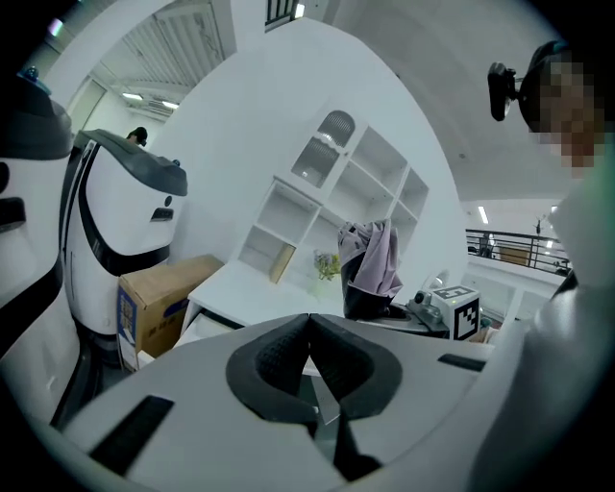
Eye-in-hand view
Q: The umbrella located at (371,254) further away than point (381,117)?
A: No.
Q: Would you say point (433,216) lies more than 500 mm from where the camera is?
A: Yes.
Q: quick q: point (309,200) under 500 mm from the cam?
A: No.
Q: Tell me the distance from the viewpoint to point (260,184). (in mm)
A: 946
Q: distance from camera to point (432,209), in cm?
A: 128.6
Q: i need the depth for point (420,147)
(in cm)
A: 115.3
